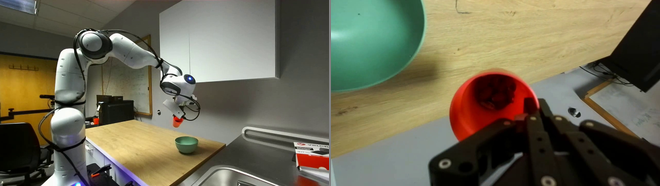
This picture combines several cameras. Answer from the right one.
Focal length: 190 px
Q1. Tell me how far it is between pixel (407, 129) and the wood-framed white board @ (621, 102). (in centimeters) Number only.
A1. 117.4

Q2. How far do you reckon pixel (557, 116) is from pixel (497, 50), in centimeters? Number only.
A2. 30.1

Q3. What's the distance from my viewpoint to pixel (407, 129), in centimeters? Number only.
A3. 39.8

Q4. From where this photo was taken, how far away is the wood-framed white board @ (621, 102), in centimeters? Number only.
A4. 111.7

Q5. Let me know whether pixel (377, 119) is farther from the camera than 60 cm.
A5. No.

Q6. At what distance from the camera does pixel (497, 50) appear, in centimeters? Number only.
A6. 40.9

